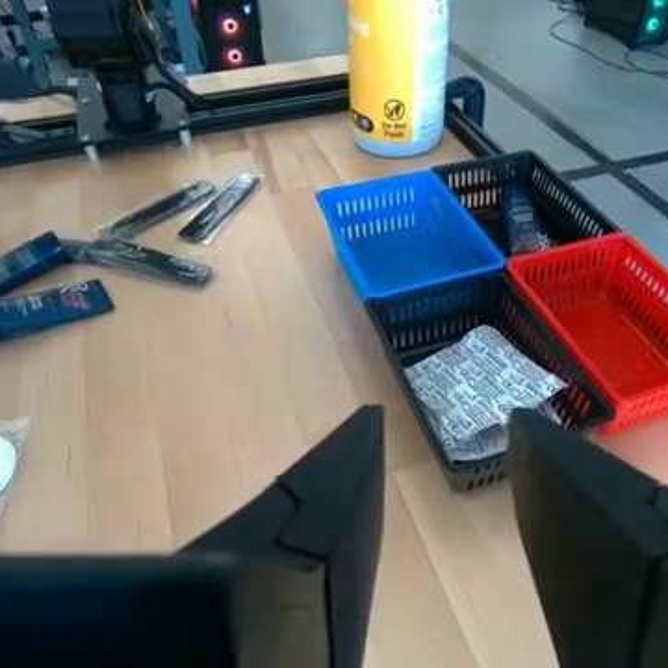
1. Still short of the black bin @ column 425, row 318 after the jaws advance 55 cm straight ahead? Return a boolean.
False
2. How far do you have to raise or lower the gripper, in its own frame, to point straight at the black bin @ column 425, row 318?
Down 9.7 cm
